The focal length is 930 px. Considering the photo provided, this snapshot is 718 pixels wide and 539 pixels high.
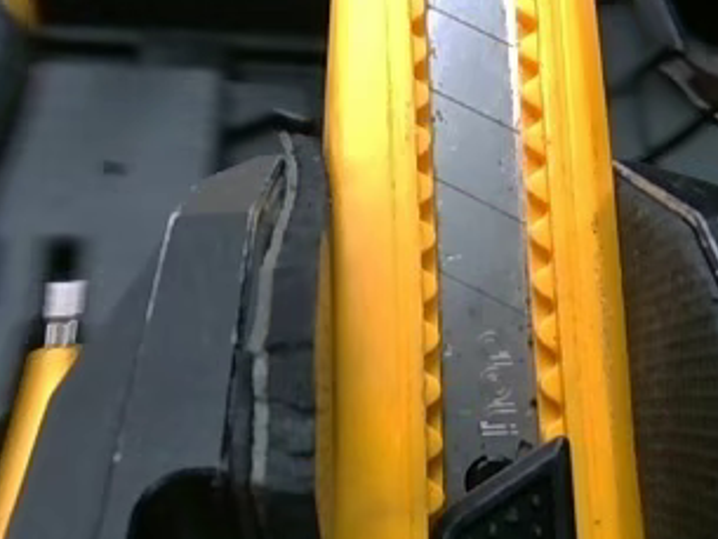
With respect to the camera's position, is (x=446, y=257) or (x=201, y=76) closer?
(x=446, y=257)

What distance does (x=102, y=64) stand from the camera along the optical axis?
0.210 metres

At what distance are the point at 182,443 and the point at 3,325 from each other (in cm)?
12.3

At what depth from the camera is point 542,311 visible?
0.281 feet

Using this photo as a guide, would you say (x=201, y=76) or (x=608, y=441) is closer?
(x=608, y=441)

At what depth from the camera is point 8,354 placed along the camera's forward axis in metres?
0.165

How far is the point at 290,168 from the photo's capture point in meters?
0.084

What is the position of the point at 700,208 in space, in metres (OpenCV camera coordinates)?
(0.028, -0.005, 0.074)

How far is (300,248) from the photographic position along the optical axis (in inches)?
2.81

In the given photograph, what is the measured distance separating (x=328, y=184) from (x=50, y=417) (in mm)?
38

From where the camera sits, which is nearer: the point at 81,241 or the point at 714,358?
the point at 714,358

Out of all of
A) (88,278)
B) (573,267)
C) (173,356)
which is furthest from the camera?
(88,278)

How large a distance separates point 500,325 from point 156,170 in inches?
4.94

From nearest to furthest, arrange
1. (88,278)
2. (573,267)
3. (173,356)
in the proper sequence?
(173,356)
(573,267)
(88,278)

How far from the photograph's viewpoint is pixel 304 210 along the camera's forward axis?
0.077 meters

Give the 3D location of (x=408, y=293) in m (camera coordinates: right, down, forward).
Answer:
(0.005, 0.002, 0.085)

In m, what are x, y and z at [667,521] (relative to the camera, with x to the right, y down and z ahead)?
(0.024, 0.020, 0.071)

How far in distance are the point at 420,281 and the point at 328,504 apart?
0.076ft

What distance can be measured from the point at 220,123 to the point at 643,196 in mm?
140

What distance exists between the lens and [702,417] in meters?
0.065

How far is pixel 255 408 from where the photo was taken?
6.1 cm

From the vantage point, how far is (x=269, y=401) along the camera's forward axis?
6.1 centimetres

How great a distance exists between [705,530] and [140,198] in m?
0.147
